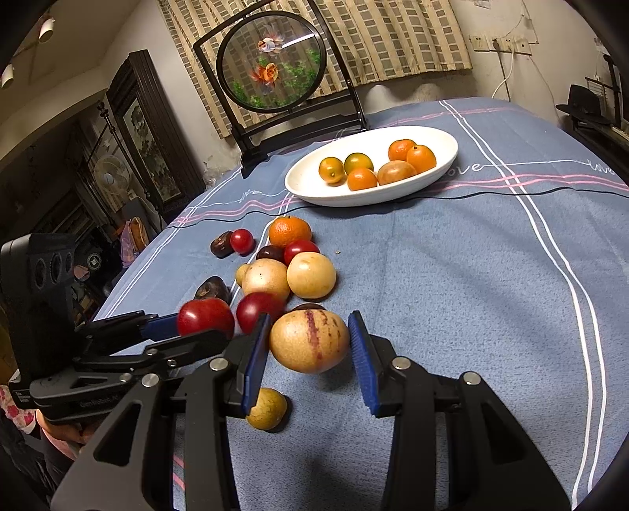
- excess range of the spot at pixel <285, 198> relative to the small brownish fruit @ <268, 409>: 10.0 inches
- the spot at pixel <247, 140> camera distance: 25.6 inches
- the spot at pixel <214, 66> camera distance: 21.2 inches
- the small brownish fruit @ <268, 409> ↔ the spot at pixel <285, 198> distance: 12.2 inches
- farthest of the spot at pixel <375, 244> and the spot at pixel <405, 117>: the spot at pixel <405, 117>
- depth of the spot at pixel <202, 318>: 5.8 inches
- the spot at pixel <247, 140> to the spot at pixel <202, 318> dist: 25.4 inches
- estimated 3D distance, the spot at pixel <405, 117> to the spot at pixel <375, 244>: 18.7 inches
